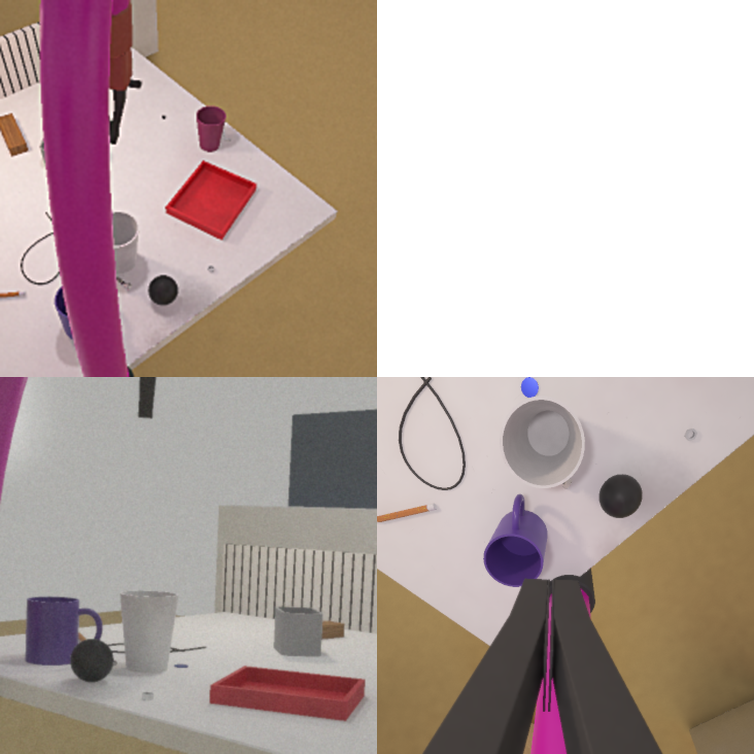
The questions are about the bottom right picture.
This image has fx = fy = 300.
How far must you still advance to be level with the ball? Round it. Use a full sentence. The along-axis distance from the fingertips to the ball works out to 30 cm.
So how far away from us is the pencil in this picture? Round it. Use a full sentence. The distance from the camera to the pencil comes out to 45 cm.
Which way should I jog the tool to line it up with the ball, left or right? Use a full sentence. To center on the ball, the arm must translate right.
The pencil, left or right of the fingertips, and how much? Round it. Use a full sentence. Compared with the fingertips, the pencil sits off to the side by 23 cm left.
